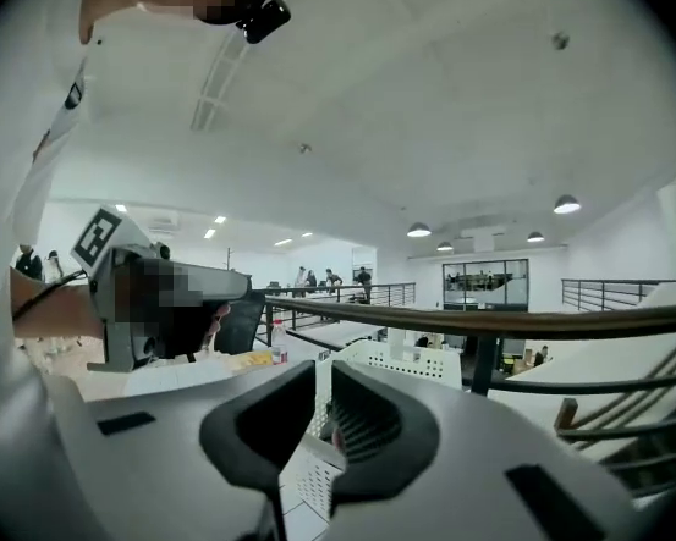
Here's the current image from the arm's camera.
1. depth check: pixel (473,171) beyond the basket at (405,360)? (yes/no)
yes
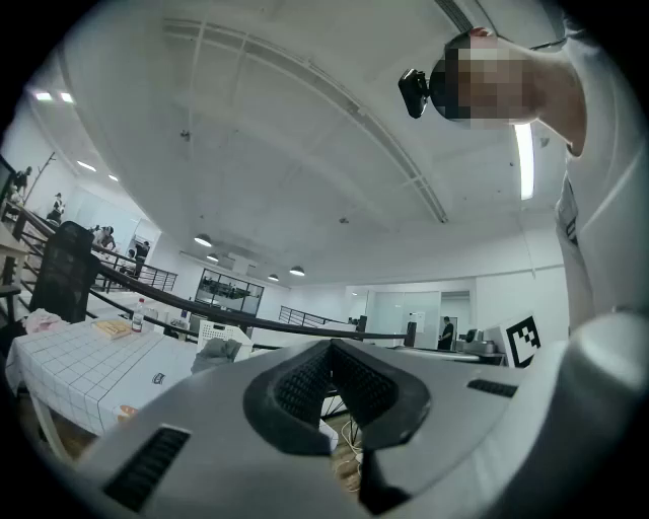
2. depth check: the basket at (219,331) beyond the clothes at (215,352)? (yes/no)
yes
